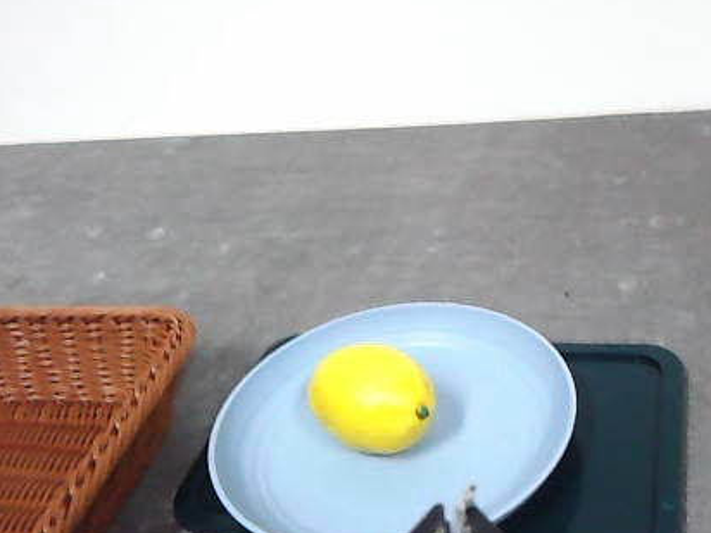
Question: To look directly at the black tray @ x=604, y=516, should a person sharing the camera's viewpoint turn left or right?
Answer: right

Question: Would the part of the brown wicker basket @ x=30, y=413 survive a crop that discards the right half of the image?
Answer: yes

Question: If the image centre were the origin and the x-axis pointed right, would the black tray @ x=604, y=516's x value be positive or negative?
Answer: positive

